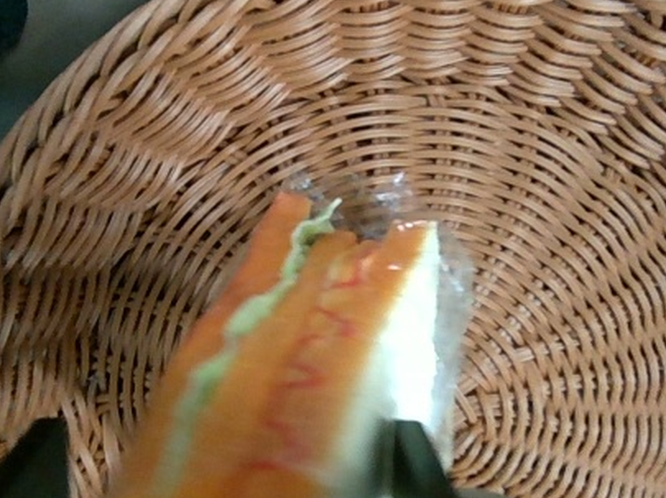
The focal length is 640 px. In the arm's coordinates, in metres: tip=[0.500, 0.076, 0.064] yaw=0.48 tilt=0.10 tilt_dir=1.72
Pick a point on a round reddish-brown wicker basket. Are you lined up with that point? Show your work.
Round reddish-brown wicker basket: at (584, 104)
Spot straight below the gripper: (233, 444)
Offset right in the image ≈ 0.112 m
Offset up in the image ≈ 0.092 m
Image right, in the arm's axes = (cos(yaw), sin(yaw)) = (cos(0.48), sin(0.48)) = (0.887, 0.462)
Image up, in the arm's axes = (-sin(yaw), cos(yaw)) = (-0.462, 0.887)
Move = offset right · image right + offset up · image up = 0.112 · (0.887, 0.462) + 0.092 · (-0.462, 0.887) = (0.057, 0.133) m
New position = tip + move = (0.500, 0.076) + (0.057, 0.133) = (0.557, 0.209) m
Distance to move = √(0.057² + 0.133²) = 0.145 m
Lined up (within 0.02 m)? 0.145 ≥ 0.02, so no
